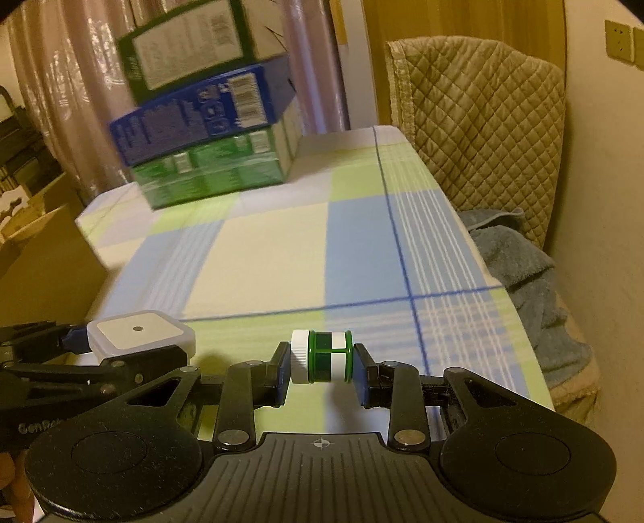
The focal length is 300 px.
Between the surface at (384, 48) and the surface at (489, 181), the one that comes first in depth is the surface at (384, 48).
A straight line from the surface at (97, 110) to the surface at (528, 229) would be 1.969 m long.
Looking at the surface at (247, 414) and the surface at (281, 415), what sits nearer the lens is the surface at (247, 414).
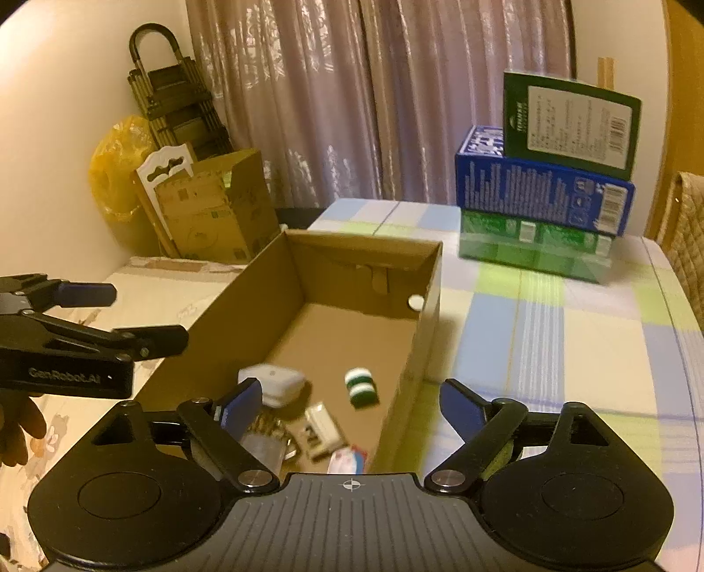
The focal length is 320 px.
Between the surface at (181, 100) and the surface at (510, 61), the one that comes first in depth is the surface at (510, 61).
A straight line from the surface at (510, 61) to the surface at (304, 128) would be 1.045 m long.
Looking at the surface at (129, 263) and the surface at (600, 395), what sits nearer the lens is the surface at (600, 395).
